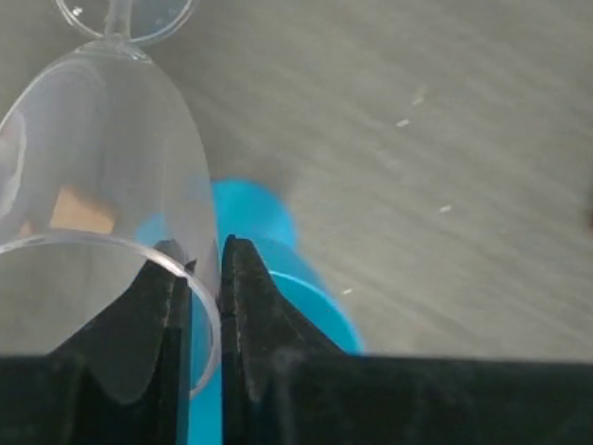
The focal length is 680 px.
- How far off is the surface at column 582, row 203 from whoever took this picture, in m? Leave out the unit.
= 0.406
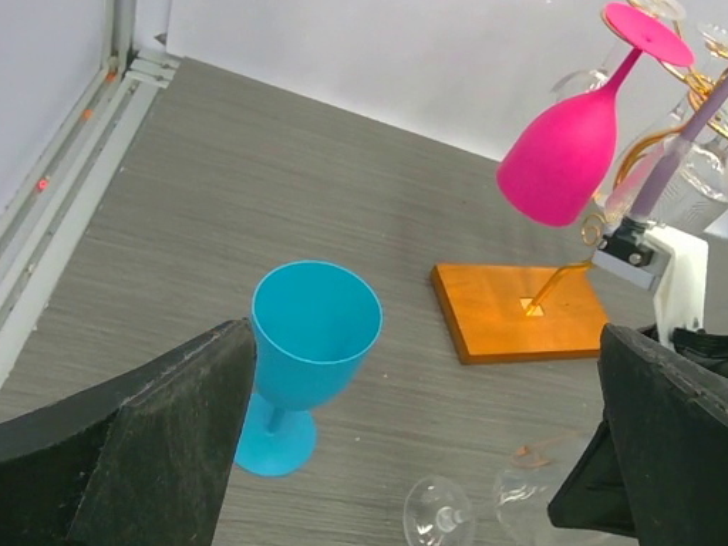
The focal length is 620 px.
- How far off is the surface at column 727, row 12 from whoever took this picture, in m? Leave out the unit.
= 0.734
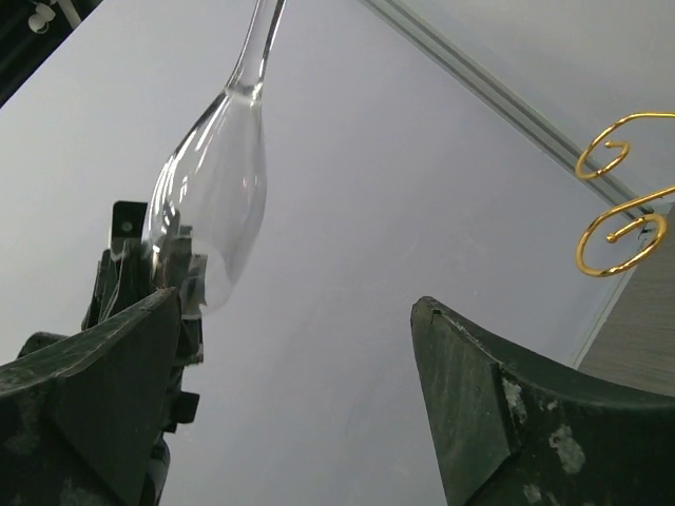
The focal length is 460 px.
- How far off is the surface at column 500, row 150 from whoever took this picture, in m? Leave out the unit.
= 0.821
